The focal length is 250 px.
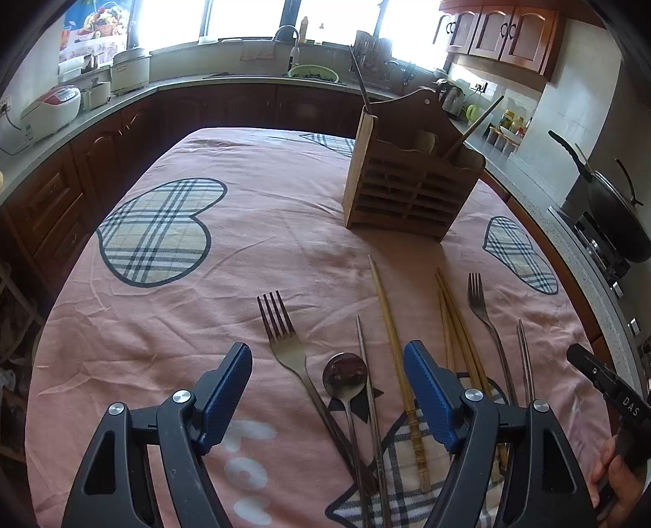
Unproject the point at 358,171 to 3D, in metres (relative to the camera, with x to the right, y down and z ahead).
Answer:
(0.036, -0.101, 0.259)

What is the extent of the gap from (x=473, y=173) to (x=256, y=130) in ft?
1.53

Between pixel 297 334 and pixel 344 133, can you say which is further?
pixel 344 133

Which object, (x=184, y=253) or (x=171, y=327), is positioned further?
(x=184, y=253)

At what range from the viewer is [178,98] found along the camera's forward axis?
97.9 cm

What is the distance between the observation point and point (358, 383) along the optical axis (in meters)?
0.17

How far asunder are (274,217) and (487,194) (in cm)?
51.5

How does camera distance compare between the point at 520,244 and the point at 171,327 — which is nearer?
the point at 171,327

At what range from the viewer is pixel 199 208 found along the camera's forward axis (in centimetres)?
28.0

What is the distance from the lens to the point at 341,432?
0.485 ft

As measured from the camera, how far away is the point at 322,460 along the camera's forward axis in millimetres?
132

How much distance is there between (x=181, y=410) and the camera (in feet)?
0.20

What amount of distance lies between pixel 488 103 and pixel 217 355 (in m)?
1.86

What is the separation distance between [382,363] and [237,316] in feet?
0.41

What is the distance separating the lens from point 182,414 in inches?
2.31

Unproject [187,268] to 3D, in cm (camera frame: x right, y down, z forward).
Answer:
(-13.2, 0.3, 21.6)

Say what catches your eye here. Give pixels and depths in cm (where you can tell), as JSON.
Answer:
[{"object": "wooden utensil holder", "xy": [411, 191], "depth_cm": 27.0}, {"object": "pink tablecloth", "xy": [251, 253], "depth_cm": 24.5}, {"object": "metal chopstick", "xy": [366, 367], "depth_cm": 17.6}, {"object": "black wok", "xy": [612, 220]}, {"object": "bamboo chopstick", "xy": [386, 318], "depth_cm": 22.0}, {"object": "spoon", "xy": [345, 374], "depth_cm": 16.8}]

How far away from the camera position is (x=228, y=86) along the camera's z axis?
3.271 ft
